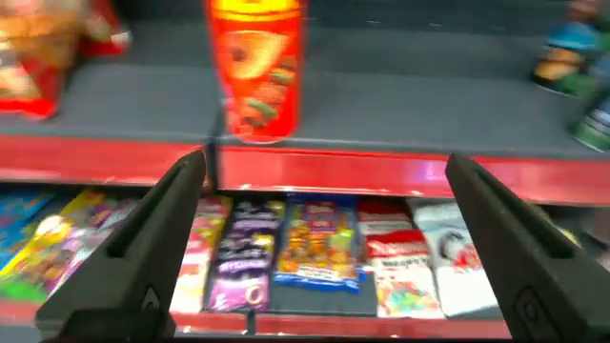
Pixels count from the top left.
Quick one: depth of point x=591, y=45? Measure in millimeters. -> 349 mm
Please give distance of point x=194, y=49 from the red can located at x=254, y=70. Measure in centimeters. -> 23.3 cm
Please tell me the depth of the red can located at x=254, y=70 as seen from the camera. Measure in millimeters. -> 237 mm
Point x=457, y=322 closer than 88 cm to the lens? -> Yes
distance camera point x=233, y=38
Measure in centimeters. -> 22.4 cm
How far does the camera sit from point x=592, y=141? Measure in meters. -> 0.293 m
